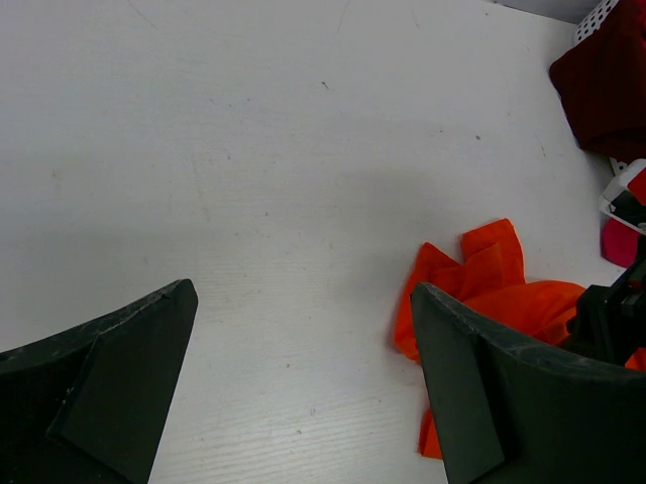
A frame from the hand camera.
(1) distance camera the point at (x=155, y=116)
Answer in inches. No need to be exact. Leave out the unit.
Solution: 14
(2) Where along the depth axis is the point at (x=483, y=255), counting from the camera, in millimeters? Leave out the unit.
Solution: 397
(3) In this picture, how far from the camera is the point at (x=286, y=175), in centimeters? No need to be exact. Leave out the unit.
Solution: 39
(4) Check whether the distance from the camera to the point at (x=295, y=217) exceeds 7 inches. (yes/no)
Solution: yes
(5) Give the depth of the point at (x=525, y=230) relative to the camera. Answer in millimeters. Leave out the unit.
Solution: 484
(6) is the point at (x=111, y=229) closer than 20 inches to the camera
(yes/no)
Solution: yes
